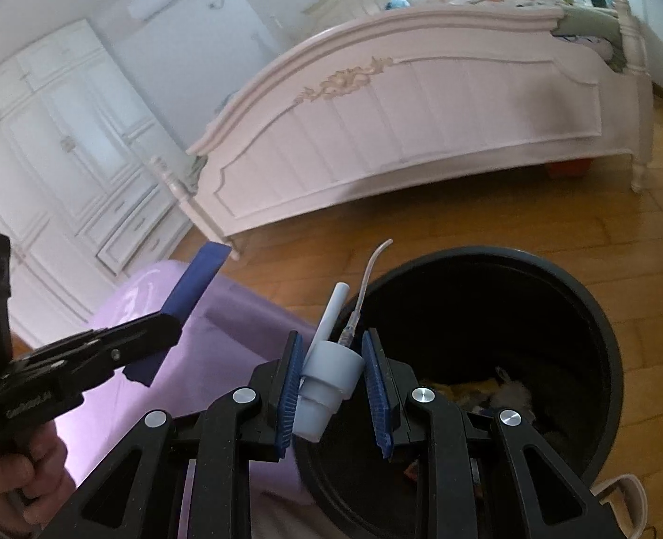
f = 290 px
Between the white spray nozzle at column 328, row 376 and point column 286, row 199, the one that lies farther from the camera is point column 286, row 199.
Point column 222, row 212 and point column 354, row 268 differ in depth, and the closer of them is point column 354, row 268.
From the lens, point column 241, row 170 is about 1.09 m away.
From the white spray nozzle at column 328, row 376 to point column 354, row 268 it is 0.94 m.
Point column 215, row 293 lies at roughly 0.26 m from the camera.
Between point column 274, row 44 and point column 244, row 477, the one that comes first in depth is point column 244, row 477.
